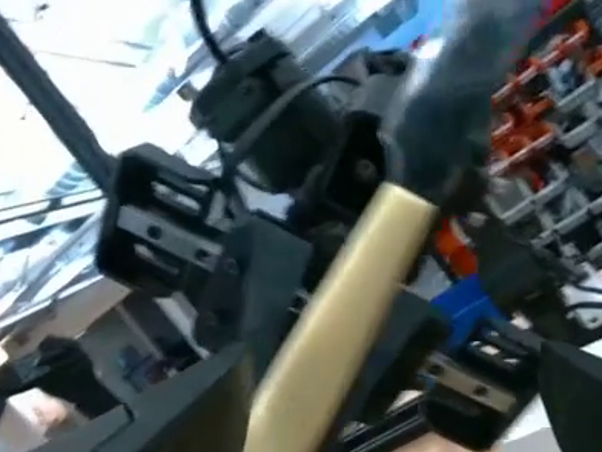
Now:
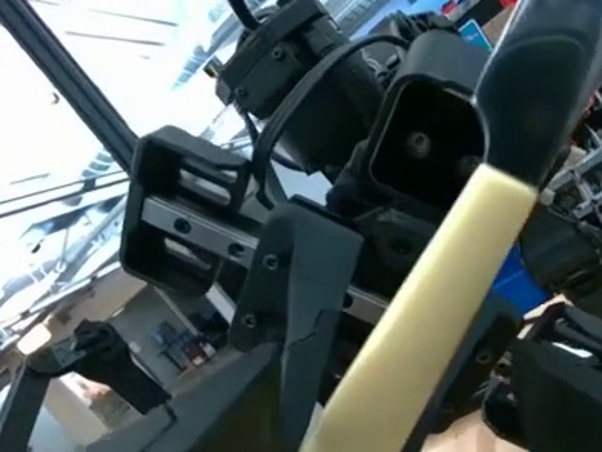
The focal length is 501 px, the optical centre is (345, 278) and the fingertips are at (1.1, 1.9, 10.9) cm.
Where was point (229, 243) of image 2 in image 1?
[196, 249]
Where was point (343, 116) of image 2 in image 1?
[303, 143]
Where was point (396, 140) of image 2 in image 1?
[347, 166]
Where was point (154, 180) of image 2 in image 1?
[130, 191]
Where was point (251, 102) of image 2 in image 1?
[220, 128]
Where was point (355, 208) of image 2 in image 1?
[308, 222]
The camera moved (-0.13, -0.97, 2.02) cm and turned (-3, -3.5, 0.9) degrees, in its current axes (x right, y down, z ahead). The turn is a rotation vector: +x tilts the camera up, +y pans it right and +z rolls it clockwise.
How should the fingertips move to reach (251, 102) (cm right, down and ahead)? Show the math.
In image 1: (220, 128)
Lens distortion: small
Corrected for the turn = (220, 128) rotated by (3, 3.5, -0.9) degrees = (248, 103)
Disparity in x = 248 - 251 = -3 px, too small to triangulate
Depth ≈ 22.6 cm
Right of the camera = (x - centre x) × depth / focal length = (251 - 345) × 22.6 / 501 = -4.2 cm
Down from the camera = (y - centre y) × depth / focal length = (102 - 278) × 22.6 / 501 = -7.9 cm
From the fingertips = (right, down, depth) - fingertips = (-4.2, -7.9, 22.6) - (1.1, 1.9, 10.9) = (-5.3, -9.8, 11.7) cm
If I closed now, would that point be between the fingertips? no
